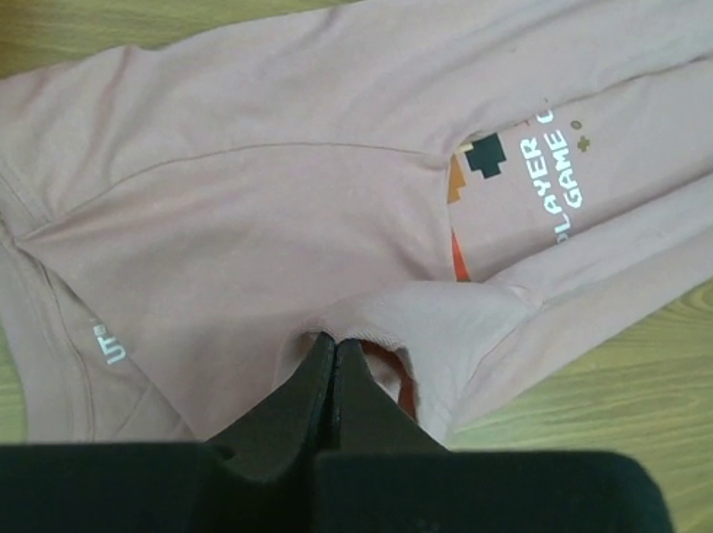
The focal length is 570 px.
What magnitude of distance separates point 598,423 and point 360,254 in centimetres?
20.6

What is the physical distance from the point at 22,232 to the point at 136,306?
0.060m

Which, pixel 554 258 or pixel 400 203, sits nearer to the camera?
pixel 400 203

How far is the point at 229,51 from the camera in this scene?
0.301 meters

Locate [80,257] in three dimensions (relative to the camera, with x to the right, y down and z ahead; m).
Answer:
(-0.129, -0.004, 0.267)

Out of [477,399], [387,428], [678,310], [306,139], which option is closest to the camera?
[387,428]

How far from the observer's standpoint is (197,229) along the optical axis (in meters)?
0.287

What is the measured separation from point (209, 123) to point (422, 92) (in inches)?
5.11

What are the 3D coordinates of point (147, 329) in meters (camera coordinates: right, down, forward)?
(-0.102, 0.031, 0.280)

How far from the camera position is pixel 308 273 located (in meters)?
0.312

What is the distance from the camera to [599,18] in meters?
0.396

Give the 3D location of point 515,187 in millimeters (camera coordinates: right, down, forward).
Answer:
(103, -51, 368)

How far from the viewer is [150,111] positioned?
28.0 centimetres

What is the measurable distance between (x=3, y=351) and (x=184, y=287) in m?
0.088

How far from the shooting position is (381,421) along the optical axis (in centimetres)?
8.8

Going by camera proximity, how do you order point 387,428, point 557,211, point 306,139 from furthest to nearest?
point 557,211 > point 306,139 > point 387,428

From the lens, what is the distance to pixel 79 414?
0.892ft

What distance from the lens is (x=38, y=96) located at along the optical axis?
0.262 metres

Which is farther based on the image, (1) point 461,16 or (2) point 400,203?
(1) point 461,16

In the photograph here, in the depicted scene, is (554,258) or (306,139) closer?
(306,139)

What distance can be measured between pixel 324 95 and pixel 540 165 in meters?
0.152

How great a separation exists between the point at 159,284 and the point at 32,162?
78mm

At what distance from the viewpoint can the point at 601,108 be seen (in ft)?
1.295
